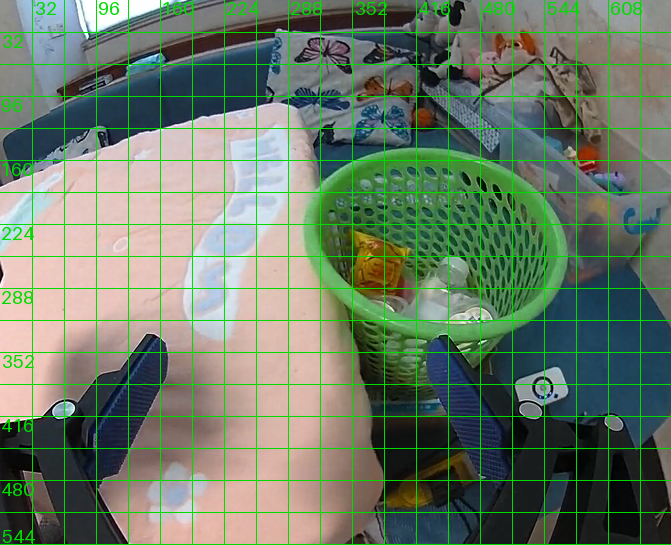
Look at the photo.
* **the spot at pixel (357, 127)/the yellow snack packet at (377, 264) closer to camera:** The yellow snack packet at (377, 264)
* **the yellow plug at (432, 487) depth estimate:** 341 mm
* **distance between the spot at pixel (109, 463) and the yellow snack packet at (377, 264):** 352 mm
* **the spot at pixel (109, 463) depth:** 62 mm
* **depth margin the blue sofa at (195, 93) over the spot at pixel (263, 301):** 886 mm
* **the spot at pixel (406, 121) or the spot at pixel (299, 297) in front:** The spot at pixel (299, 297)
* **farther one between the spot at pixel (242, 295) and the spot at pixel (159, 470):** The spot at pixel (242, 295)
